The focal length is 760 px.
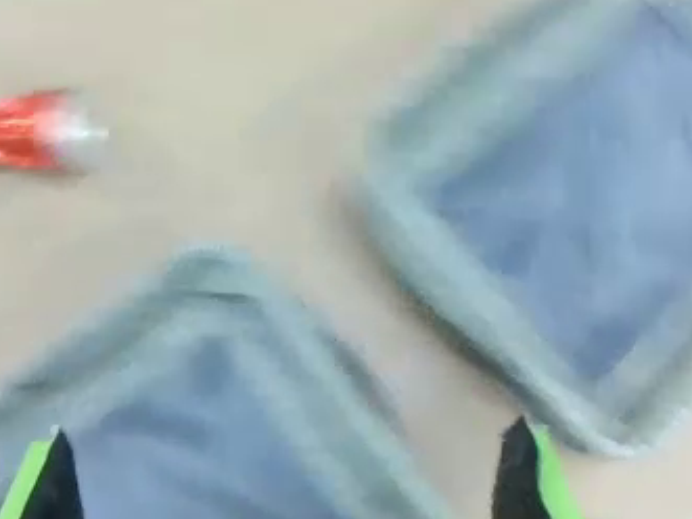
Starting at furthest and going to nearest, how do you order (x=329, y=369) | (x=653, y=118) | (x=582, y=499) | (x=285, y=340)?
(x=653, y=118), (x=582, y=499), (x=285, y=340), (x=329, y=369)

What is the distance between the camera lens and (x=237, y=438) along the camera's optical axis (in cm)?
42.0

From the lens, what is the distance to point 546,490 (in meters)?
0.118

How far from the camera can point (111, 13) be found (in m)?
0.480

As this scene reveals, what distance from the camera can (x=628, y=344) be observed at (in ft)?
1.404

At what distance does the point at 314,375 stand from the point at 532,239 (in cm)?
15.0

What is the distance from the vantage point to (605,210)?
0.444 meters

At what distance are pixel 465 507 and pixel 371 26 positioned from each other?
29.9 cm

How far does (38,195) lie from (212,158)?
116 millimetres

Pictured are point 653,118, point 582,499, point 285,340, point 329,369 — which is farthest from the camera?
point 653,118

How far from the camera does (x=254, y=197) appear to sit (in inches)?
17.83

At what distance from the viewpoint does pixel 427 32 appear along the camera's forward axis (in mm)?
471

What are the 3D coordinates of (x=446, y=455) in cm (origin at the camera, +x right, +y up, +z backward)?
(5.9, -11.1, -42.3)

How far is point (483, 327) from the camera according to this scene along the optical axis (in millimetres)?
360

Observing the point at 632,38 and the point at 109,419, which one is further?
the point at 632,38

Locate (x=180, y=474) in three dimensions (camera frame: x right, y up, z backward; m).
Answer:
(-0.092, -0.123, -0.416)

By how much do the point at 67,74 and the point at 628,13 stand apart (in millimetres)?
376

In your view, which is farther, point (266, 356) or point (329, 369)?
point (266, 356)

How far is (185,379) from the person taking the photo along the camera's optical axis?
0.426m

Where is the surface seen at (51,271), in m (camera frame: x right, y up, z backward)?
(-0.182, -0.007, -0.446)

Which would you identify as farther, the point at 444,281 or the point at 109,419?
the point at 109,419

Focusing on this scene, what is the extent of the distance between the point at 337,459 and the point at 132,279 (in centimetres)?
16.2

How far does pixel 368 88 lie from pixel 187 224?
140 mm
